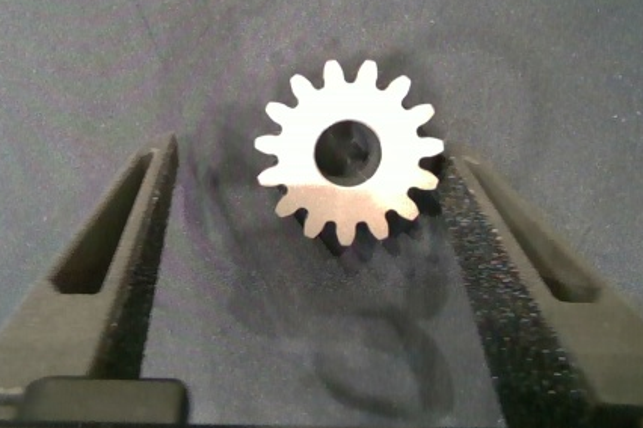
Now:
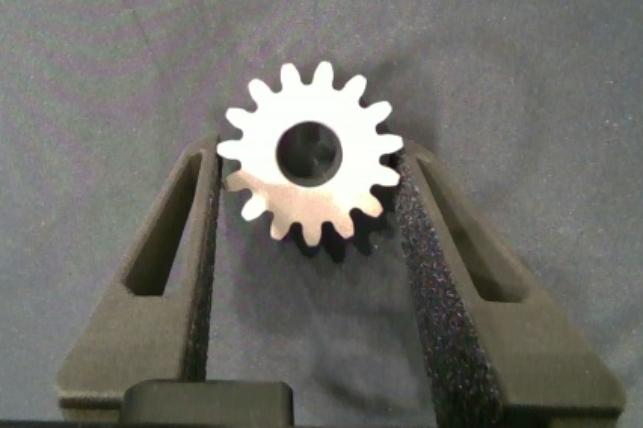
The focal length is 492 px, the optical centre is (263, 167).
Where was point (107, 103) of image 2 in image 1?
[111, 96]
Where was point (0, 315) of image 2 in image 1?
[2, 310]
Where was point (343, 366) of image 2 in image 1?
[347, 363]
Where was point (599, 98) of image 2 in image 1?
[608, 93]
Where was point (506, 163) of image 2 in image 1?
[513, 158]
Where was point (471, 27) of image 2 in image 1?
[478, 21]
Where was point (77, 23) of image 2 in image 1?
[80, 16]
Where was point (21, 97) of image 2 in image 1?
[24, 90]
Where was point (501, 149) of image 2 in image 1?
[508, 144]
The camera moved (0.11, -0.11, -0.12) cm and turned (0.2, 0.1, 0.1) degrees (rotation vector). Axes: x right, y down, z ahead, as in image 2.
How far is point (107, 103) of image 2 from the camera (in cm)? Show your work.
Match in image 1: (111, 96)
Lens distortion: small
Corrected for the turn = (111, 96) rotated by (-0.2, -0.1, -0.1) degrees = (110, 98)
Parallax in y = 98 - 103 = -5 px, too small to triangulate
Estimated depth ≈ 14.1 cm
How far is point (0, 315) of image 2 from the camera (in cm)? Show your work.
Match in image 1: (2, 310)
Lens distortion: small
Corrected for the turn = (2, 310) rotated by (-0.2, -0.1, -0.1) degrees = (1, 312)
Parallax in y = 312 - 315 = -3 px, too small to triangulate
Estimated depth ≈ 15.0 cm
